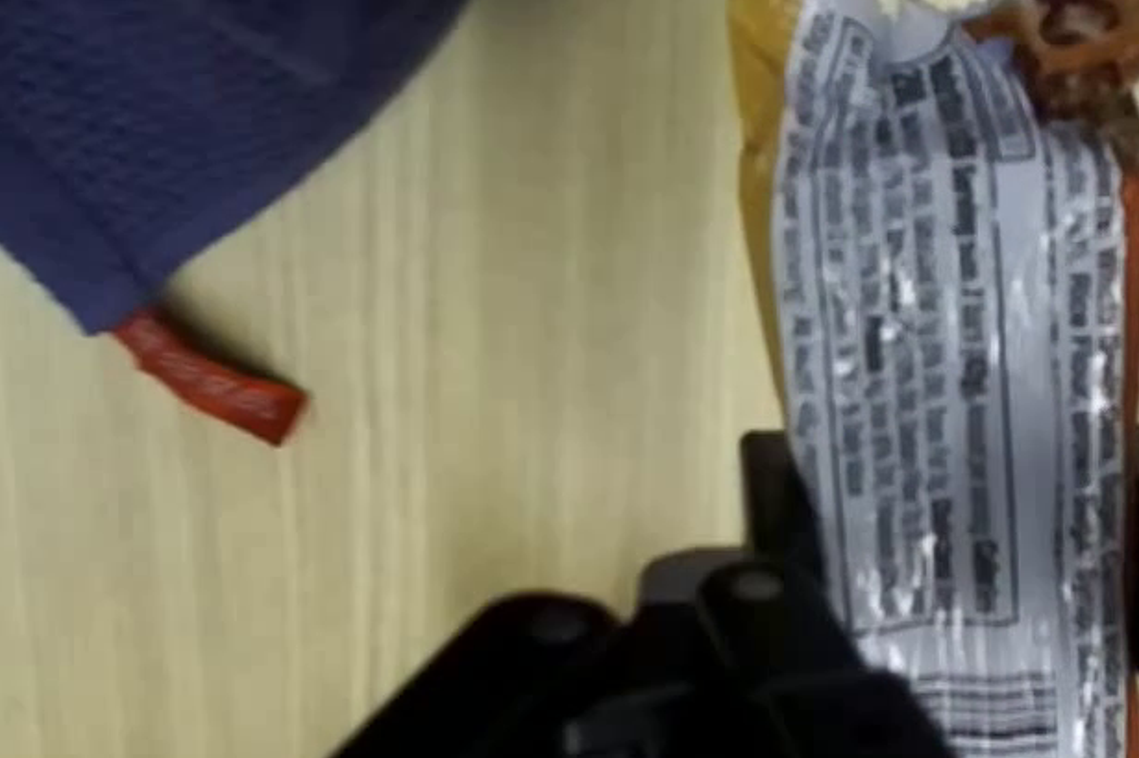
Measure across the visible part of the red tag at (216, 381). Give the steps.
True span: about 4.0 cm
Opposite edges: (119, 327), (293, 424)
Span in the image = sqrt((293 - 119)^2 + (424 - 327)^2) = 199 px
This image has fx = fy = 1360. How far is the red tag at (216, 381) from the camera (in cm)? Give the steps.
Depth = focal length * true span / span in the image = 1360 * 4.0 / 199 = 27.3 cm
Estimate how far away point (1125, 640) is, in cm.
15.4
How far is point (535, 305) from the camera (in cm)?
28.7
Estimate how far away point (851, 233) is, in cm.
14.4
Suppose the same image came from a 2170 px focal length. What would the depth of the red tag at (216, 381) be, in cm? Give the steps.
Depth = focal length * true span / span in the image = 2170 * 4.0 / 199 = 43.6 cm
